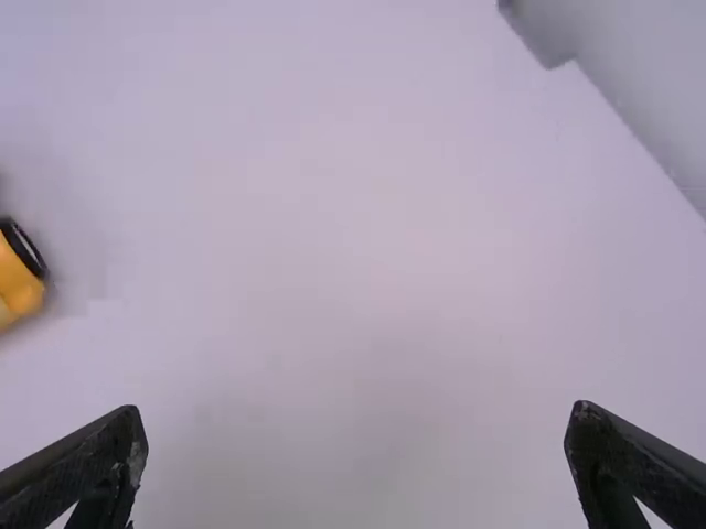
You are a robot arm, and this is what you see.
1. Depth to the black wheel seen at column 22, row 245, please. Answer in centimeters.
15.7 centimeters
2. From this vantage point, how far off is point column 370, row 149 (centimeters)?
23.6 centimeters
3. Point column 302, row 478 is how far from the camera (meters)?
0.178 meters
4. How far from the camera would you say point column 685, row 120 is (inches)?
11.9 inches
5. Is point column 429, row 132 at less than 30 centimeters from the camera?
yes
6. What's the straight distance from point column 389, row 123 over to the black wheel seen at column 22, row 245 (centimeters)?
18.3 centimeters
